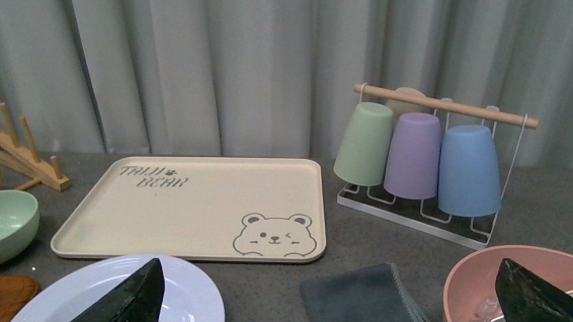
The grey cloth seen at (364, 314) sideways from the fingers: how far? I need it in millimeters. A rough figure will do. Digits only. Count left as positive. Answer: -77
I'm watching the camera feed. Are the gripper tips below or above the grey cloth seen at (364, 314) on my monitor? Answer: above
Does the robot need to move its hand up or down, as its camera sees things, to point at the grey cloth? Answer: down
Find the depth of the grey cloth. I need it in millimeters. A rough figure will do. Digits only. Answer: 454
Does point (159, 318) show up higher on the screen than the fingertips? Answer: no
